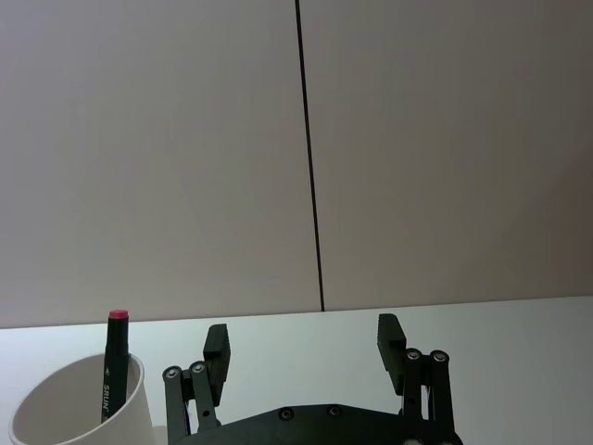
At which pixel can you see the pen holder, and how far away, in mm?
[65,410], 298 mm

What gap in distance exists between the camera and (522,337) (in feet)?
1.429

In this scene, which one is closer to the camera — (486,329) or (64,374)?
(64,374)

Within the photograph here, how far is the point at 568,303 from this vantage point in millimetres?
475

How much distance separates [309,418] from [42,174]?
487 millimetres

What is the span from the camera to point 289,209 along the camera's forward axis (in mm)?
457

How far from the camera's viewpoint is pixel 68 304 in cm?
53.3

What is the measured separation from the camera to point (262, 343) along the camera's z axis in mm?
468

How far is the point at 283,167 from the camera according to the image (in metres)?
0.436

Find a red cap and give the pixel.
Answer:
(119, 314)

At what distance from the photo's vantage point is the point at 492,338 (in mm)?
438

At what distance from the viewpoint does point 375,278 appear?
0.491 m

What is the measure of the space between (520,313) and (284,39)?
442mm

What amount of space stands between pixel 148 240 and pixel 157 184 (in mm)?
83

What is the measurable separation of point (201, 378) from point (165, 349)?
376 mm

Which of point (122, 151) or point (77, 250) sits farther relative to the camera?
point (77, 250)

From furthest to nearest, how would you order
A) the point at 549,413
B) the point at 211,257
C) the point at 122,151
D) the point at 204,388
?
the point at 211,257 > the point at 122,151 > the point at 549,413 > the point at 204,388

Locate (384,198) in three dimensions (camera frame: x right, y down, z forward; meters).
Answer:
(0.109, -0.029, 0.444)

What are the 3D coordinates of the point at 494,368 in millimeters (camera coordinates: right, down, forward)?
(221, 161, 401)
